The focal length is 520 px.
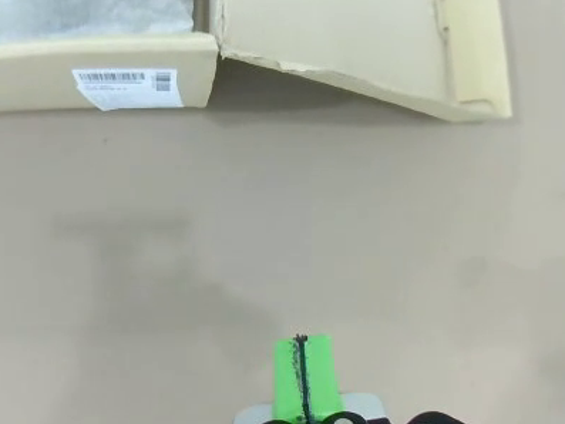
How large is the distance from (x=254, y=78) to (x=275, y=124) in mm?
33

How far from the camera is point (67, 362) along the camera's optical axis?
30.6 centimetres

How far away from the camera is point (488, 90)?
0.34m

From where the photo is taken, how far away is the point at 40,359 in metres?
0.30

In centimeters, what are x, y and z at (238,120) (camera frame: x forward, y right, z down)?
(33.2, -2.8, -6.0)

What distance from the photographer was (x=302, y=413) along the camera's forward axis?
0.12 meters

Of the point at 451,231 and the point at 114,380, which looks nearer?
the point at 114,380

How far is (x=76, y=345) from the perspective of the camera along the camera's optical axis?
0.31 metres

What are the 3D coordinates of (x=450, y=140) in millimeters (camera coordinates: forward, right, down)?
(364, 124, -53)

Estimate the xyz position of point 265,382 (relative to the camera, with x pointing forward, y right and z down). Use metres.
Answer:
(0.333, -0.010, 0.113)

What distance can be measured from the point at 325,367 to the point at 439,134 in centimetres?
26.6

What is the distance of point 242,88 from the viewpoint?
1.091 feet

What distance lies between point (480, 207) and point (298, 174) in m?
0.14

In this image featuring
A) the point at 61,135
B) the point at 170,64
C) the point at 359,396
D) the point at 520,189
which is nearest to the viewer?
the point at 359,396

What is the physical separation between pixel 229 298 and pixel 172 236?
5.4 centimetres

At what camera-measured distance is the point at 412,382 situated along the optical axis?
356mm

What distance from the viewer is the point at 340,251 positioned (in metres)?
0.34

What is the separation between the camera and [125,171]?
0.32 metres

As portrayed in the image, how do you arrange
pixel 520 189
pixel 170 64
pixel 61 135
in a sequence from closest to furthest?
pixel 170 64
pixel 61 135
pixel 520 189

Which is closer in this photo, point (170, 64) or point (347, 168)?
point (170, 64)

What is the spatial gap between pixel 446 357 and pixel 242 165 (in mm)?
204

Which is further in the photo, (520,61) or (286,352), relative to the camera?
(520,61)
